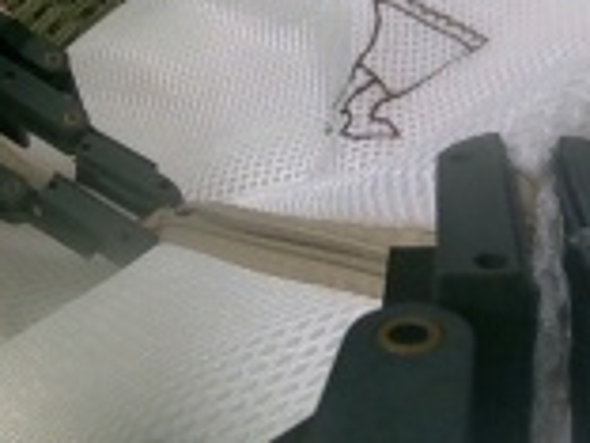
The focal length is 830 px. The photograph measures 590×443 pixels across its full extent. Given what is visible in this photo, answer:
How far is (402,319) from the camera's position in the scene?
0.075m

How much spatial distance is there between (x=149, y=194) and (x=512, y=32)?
13.7cm

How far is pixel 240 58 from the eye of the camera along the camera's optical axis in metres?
0.345

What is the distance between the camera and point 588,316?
3.19 inches

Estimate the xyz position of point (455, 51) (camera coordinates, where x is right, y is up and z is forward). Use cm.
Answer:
(5.9, 6.3, 29.5)

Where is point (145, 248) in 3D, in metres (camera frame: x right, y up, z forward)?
(-0.045, -0.008, 0.272)

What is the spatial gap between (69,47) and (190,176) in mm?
135

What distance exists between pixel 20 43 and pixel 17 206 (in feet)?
0.177

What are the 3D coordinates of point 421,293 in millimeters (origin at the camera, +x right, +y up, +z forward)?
(13, -8, 87)

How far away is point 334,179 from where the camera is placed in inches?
10.86

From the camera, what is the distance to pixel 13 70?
0.277 meters

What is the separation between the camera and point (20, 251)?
0.308 meters

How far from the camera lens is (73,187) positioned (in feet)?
0.899

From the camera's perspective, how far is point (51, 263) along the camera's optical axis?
0.304 metres

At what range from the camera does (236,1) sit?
0.365 meters

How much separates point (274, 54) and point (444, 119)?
89 millimetres
